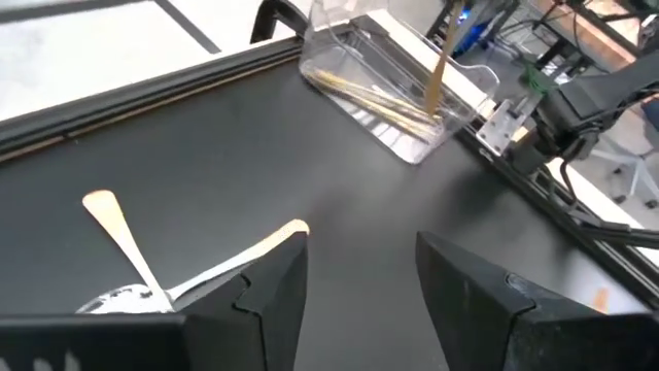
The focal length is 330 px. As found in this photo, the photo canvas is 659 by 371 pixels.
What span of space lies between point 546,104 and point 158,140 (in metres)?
0.50

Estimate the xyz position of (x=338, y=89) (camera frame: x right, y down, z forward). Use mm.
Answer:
(8, -145, 485)

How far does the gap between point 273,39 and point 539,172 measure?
465mm

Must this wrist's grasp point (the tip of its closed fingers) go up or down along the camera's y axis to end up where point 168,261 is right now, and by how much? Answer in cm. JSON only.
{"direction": "down", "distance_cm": 4.2}

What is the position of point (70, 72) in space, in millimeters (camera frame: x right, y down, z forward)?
(-1043, -462, 1312)

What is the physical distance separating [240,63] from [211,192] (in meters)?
0.19

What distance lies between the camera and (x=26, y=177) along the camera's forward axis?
0.27 metres

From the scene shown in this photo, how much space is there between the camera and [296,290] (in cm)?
8.4

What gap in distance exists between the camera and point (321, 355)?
28.5 centimetres

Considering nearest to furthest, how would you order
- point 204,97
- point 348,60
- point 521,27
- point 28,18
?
point 204,97 → point 348,60 → point 28,18 → point 521,27

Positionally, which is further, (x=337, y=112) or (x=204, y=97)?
(x=337, y=112)

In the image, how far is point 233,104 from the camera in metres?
0.40

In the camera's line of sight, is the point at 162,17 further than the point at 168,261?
Yes

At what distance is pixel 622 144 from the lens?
9.200ft

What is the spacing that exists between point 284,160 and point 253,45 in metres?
0.18

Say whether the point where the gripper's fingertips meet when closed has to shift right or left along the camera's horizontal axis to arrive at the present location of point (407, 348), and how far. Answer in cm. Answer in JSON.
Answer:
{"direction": "right", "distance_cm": 6.1}

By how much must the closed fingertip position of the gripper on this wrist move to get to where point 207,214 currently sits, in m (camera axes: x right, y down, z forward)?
(-0.129, 0.006, 0.206)

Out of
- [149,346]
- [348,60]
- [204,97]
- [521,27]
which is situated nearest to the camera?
[149,346]

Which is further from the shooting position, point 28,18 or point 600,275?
point 28,18

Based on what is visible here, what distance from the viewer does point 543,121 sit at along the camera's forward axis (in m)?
0.48

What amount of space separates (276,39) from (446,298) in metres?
0.48

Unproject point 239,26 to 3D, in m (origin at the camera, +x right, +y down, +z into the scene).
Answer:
(-0.529, -0.921, 1.880)

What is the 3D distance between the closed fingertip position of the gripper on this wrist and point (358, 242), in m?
0.26

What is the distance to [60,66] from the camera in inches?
51.56

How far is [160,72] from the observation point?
0.36 m

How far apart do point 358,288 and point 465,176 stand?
0.874ft

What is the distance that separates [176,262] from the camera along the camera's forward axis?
0.28m
